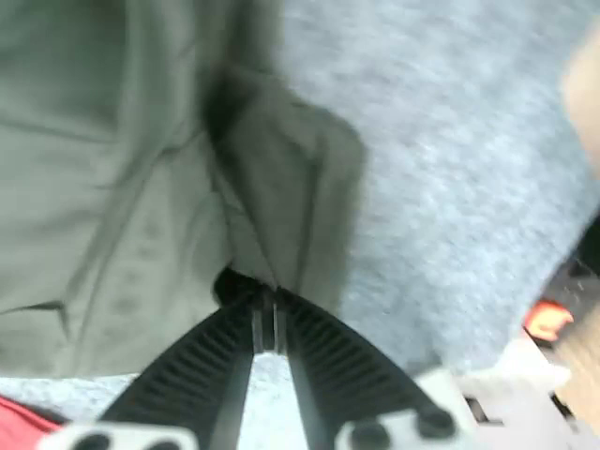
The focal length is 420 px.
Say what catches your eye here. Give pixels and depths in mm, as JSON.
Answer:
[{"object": "olive-green shirt", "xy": [113, 187], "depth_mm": 148}]

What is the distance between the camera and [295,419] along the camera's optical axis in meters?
0.24

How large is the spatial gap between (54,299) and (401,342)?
15.5cm

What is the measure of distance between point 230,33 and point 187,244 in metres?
0.07

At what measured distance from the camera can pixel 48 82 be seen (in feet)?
0.42

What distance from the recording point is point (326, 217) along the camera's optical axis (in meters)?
0.17

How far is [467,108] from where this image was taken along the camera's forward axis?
0.526 feet

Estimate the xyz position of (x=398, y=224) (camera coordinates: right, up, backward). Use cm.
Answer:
(4.4, 0.1, -18.4)

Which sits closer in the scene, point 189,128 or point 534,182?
point 189,128

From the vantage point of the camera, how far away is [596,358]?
237 mm

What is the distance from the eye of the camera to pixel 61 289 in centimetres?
16.4

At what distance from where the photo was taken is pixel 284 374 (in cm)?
22.2

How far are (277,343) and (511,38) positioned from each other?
13.1 centimetres

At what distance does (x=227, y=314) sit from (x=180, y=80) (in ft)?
0.24

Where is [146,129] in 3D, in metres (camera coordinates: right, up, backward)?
(-0.050, 0.031, -0.139)

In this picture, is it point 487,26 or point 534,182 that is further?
point 534,182

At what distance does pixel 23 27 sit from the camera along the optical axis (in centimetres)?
12.1

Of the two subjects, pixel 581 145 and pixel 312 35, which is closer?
pixel 312 35
